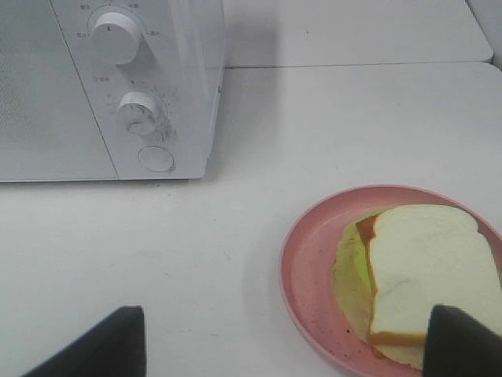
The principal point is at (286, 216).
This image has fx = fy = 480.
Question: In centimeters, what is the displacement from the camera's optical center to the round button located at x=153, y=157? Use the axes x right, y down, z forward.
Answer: (-13.7, -5.8, 50.3)

